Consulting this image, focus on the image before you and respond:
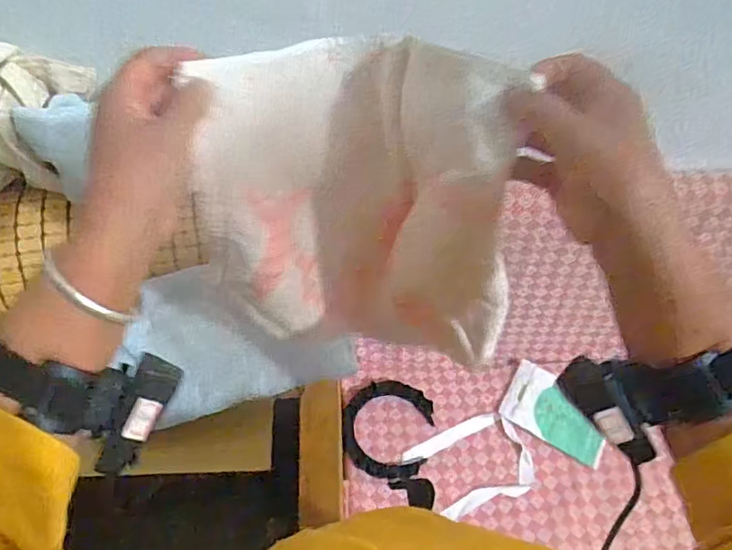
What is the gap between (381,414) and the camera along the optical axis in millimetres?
1121

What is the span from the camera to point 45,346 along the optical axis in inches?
11.72

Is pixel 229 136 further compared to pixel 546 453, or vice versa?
pixel 546 453

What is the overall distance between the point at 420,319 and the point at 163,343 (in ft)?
1.05

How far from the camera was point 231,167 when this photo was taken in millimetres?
395

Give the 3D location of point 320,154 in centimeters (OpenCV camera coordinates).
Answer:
(-3.9, -10.3, 48.6)

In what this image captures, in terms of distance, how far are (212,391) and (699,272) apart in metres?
0.52

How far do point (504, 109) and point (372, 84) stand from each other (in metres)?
0.15

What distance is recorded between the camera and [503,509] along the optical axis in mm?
1052

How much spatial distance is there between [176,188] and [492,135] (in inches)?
7.88

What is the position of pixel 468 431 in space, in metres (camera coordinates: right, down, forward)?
(0.197, 0.302, 1.114)

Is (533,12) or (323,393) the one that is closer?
(323,393)

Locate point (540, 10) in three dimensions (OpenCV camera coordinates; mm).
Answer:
(403, -613, 1345)

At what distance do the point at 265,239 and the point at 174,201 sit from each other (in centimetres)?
12.1

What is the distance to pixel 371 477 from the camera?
103.8 centimetres

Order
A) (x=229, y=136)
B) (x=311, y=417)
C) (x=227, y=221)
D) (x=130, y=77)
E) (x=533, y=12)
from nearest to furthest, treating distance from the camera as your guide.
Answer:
(x=130, y=77) → (x=229, y=136) → (x=227, y=221) → (x=311, y=417) → (x=533, y=12)

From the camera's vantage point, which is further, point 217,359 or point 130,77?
point 217,359

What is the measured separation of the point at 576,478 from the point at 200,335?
2.517 ft

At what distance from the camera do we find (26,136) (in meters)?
0.66

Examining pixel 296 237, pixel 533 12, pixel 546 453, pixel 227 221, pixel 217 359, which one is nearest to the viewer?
pixel 227 221

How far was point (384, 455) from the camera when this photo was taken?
1065mm

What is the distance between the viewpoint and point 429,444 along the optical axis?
1.10 metres

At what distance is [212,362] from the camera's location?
2.203ft
